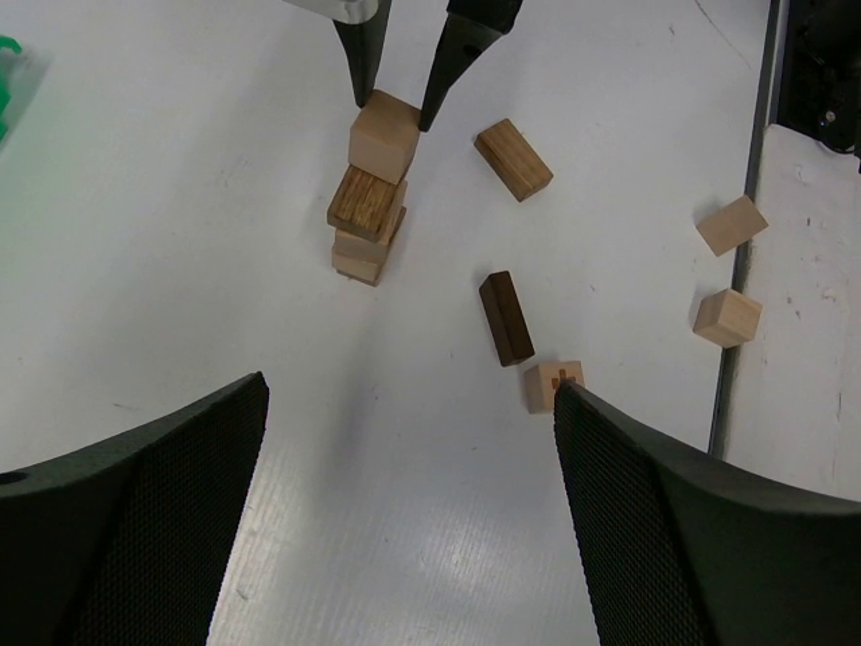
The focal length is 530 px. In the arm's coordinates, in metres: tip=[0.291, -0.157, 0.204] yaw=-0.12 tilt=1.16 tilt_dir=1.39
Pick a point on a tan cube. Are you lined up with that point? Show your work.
Tan cube: pixel (728, 316)
Spot straight below the gripper: (379, 438)
Gap right in the image ≈ 0.243 m
Gap up in the image ≈ 0.088 m
Image right, in the arm's axes = (cos(yaw), sin(yaw)) = (cos(-0.12), sin(-0.12)) = (0.993, -0.120)
Image up, in the arm's axes = (-sin(yaw), cos(yaw)) = (0.120, 0.993)
Move = gap right · image right + gap up · image up = 0.243 · (0.993, -0.120) + 0.088 · (0.120, 0.993) = (0.252, 0.058) m
Target = tip + move = (0.291, -0.157) + (0.252, 0.058) = (0.543, -0.099) m
Length of the move = √(0.252² + 0.058²) = 0.259 m
Lined up (within 0.02 m)? 0.259 ≥ 0.02, so no
